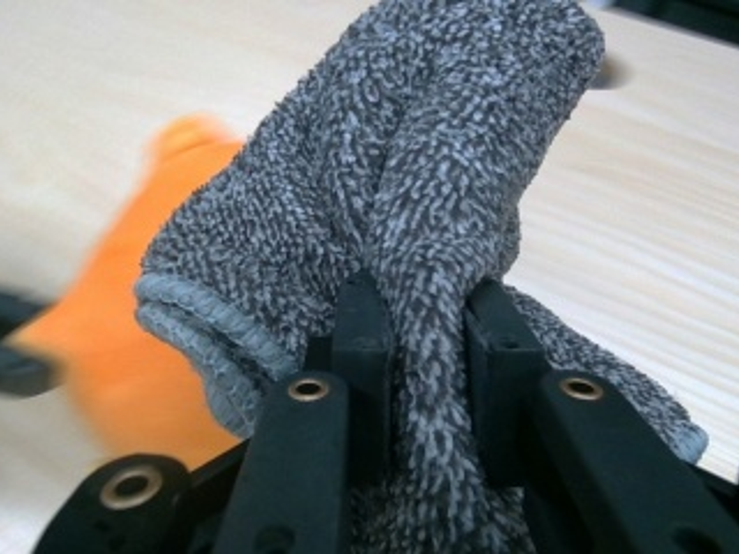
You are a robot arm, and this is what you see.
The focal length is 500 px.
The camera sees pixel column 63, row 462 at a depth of 21.0cm.
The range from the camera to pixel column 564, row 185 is 30.3cm.
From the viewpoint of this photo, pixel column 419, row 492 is 7.3cm away.
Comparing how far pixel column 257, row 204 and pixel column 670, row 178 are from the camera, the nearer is pixel column 257, row 204.
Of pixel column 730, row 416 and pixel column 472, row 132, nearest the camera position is pixel column 472, row 132.
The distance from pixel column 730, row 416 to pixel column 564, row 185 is 14.9cm.
